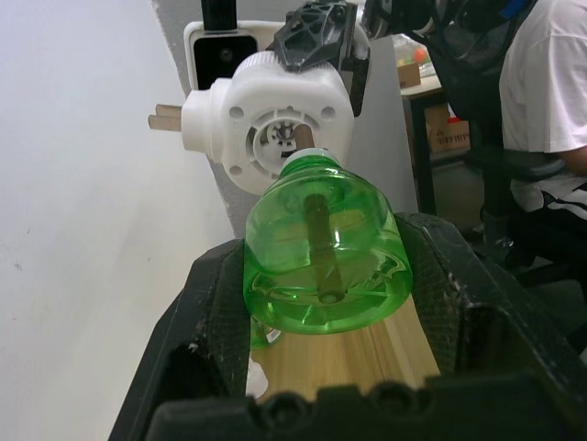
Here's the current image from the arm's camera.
Distance from camera: which is greater, the surface at (245, 374) or the surface at (321, 87)? Format: JSON
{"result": "surface at (321, 87)"}
Is distance camera to the surface at (273, 108) smaller than 30 centimeters? Format: JSON
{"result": true}
Q: distance between the surface at (286, 315) and the surface at (273, 108)? [centimeters] Roughly is fine. Format: JSON
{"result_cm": 8}
Say the depth of the surface at (323, 316). [centimeters] Roughly is fine. Format: JSON
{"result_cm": 9}
Find the distance between the surface at (286, 315) and the camera. [centimeters] Roughly is fine. Format: JSON
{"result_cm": 9}
If I'm looking through this camera, how far away is the surface at (293, 71)? [centimeters] Roughly is fine. Format: JSON
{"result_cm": 14}
